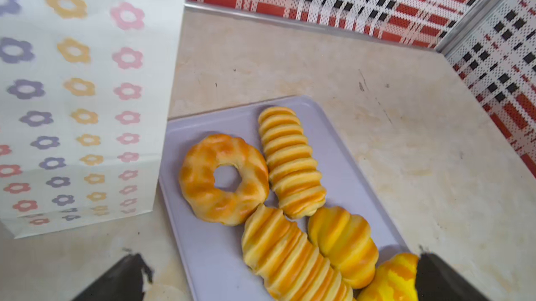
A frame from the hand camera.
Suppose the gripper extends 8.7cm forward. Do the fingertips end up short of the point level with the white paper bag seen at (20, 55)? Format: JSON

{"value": false}

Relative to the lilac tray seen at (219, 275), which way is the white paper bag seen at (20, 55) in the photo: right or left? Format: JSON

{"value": "left"}

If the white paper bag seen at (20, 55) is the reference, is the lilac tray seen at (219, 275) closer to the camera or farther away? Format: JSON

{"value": "farther"}

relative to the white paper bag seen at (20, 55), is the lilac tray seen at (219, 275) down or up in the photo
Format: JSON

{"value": "down"}

